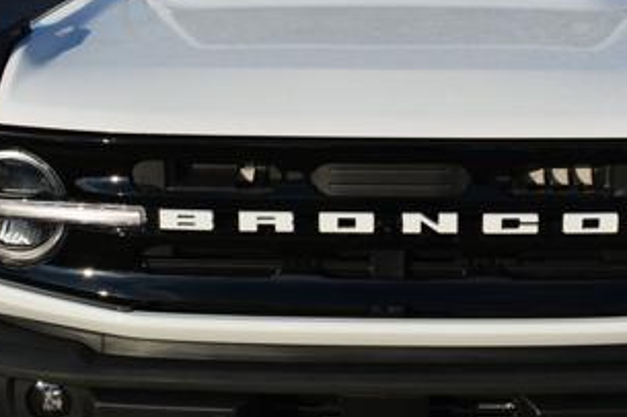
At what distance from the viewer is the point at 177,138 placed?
8.01 ft

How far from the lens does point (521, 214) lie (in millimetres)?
2411

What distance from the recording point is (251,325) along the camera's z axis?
242 centimetres

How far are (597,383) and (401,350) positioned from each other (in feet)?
1.21

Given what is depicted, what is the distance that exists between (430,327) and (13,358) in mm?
802

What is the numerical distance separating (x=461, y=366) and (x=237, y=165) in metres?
0.57

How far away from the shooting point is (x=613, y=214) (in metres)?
2.42

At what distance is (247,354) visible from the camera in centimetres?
243

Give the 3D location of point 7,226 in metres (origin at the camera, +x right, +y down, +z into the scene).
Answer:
(-0.61, 0.04, 2.59)

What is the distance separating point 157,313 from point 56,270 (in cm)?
23

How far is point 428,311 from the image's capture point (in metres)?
2.41

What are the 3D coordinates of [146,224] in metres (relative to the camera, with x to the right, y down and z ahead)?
(-0.32, 0.03, 2.49)

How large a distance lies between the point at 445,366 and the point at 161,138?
687 millimetres

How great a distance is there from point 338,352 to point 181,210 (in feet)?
1.32

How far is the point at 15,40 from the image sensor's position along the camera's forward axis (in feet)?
9.18

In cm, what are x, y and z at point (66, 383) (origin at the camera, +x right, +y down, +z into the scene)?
(-46, 33, 246)

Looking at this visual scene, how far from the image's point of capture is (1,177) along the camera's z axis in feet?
8.44

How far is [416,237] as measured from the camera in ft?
7.99
